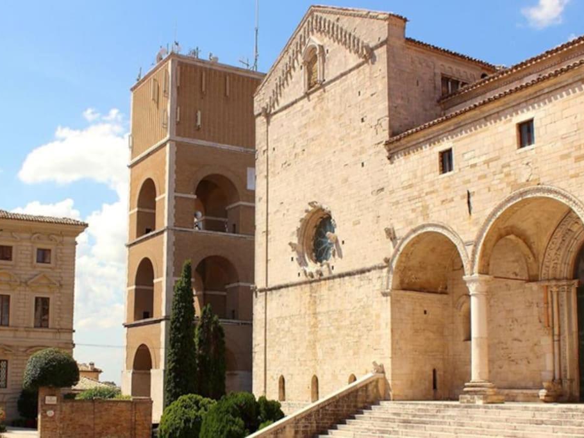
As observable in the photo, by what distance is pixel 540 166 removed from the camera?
68.6 ft

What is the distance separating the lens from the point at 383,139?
26.7 metres

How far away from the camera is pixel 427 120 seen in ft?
90.7

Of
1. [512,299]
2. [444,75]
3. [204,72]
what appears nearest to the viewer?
[512,299]

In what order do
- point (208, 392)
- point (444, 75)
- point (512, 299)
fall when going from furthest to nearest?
point (208, 392) > point (444, 75) > point (512, 299)

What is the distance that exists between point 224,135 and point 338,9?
16943 mm

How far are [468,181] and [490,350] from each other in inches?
188

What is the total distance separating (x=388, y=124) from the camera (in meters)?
26.7

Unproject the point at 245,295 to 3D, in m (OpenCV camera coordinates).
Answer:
(-2.28, 3.79, 44.46)

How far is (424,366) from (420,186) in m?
5.22

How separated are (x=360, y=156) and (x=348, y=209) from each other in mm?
1681

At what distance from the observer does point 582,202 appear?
1967 centimetres

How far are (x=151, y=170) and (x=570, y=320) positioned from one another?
27108 mm

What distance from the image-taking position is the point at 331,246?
2896cm

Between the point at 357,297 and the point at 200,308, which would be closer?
the point at 357,297

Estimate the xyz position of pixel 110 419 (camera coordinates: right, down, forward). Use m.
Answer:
(-6.64, 7.33, 33.02)

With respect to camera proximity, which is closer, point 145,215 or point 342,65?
point 342,65

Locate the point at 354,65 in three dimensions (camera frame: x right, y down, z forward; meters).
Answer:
(2.00, -4.89, 28.66)

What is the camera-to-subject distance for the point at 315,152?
30.1 metres

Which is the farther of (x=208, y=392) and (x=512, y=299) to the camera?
(x=208, y=392)

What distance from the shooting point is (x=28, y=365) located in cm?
3517

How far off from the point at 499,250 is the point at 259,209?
1089 centimetres

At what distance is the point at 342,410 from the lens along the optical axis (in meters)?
24.5
